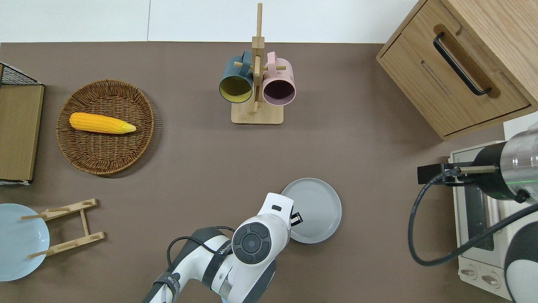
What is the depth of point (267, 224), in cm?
53.1
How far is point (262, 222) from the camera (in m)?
0.531
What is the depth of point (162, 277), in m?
0.499
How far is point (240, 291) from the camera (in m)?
0.529
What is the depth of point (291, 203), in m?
0.659
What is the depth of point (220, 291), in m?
0.546
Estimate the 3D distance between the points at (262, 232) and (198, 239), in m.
0.142
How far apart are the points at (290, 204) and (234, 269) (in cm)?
19.8
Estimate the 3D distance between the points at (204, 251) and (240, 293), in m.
0.100
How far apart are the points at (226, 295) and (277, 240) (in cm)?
14.1
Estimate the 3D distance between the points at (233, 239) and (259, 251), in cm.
5.1
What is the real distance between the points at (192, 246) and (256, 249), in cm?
13.7
